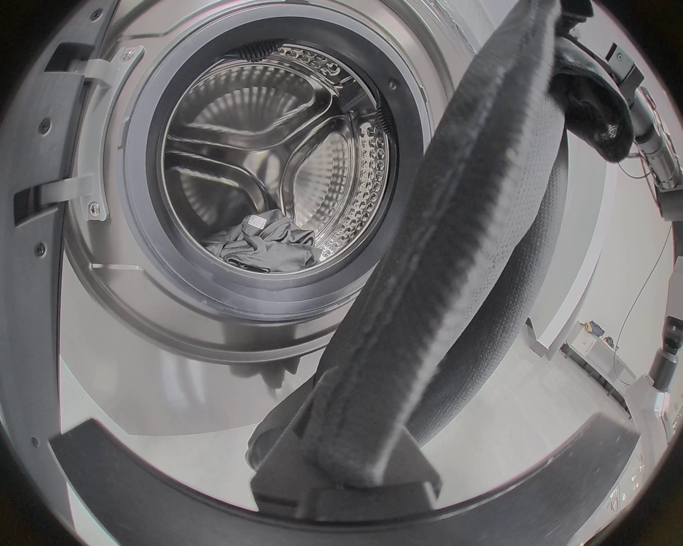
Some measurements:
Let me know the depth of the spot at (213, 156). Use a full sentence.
The range from the camera to the spot at (213, 156) is 28.8 cm.
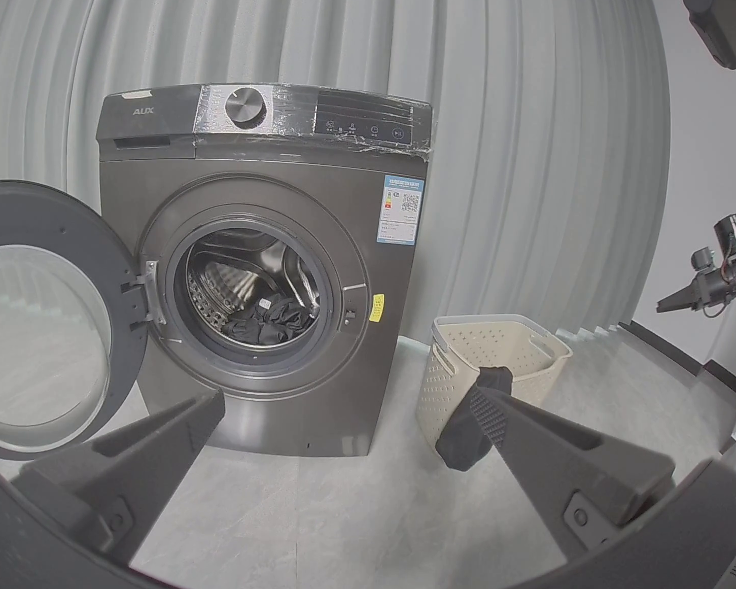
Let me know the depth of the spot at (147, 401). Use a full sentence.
The range from the camera to the spot at (147, 401) is 51.2 cm.
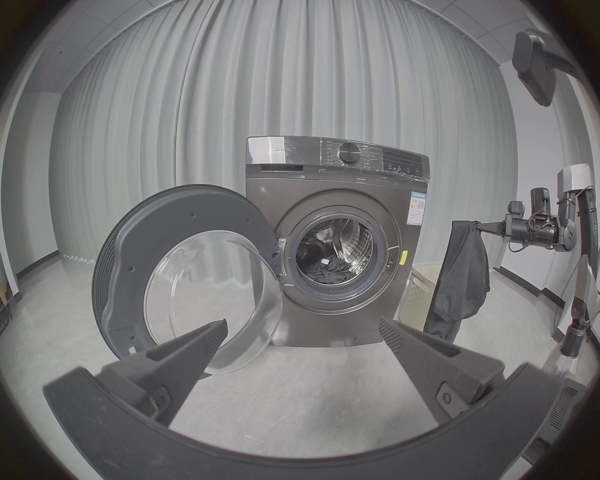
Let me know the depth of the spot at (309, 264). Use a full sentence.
The range from the camera to the spot at (309, 264) is 81.0 cm.
